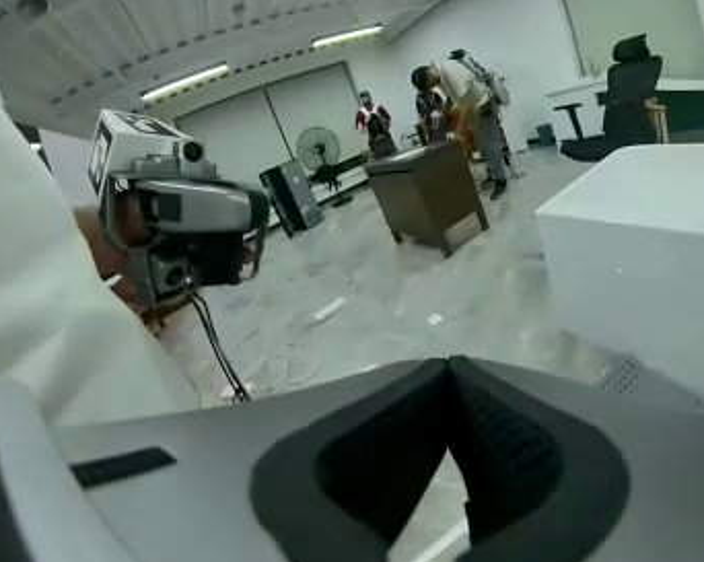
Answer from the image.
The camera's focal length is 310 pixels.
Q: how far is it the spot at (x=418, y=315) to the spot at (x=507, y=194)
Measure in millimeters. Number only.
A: 1738
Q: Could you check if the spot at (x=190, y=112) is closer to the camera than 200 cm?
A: No.
